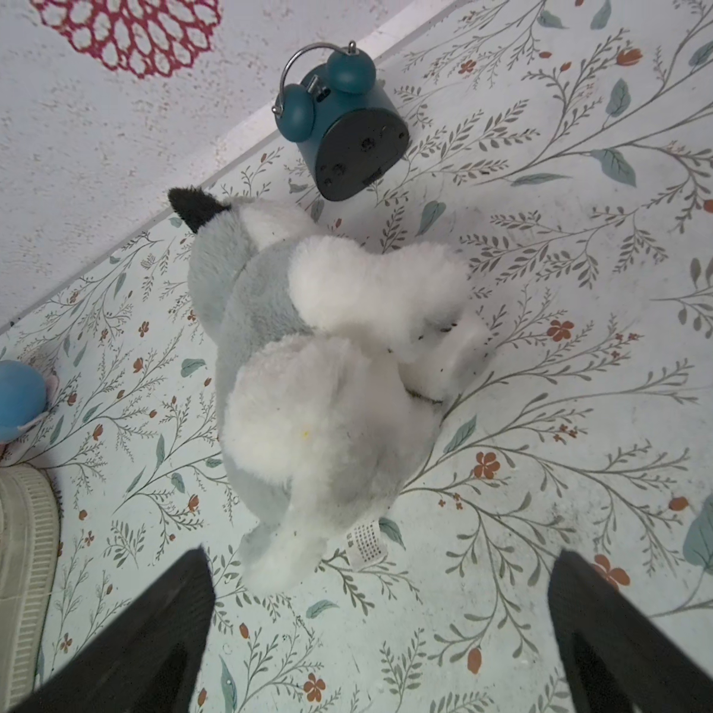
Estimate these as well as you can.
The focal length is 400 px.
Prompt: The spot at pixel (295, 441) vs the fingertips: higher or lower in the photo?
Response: higher

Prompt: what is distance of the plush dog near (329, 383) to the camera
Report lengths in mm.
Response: 160 mm

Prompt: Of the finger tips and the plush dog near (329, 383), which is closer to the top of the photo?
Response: the plush dog near (329, 383)

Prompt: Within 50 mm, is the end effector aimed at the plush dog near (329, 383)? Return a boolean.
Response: true

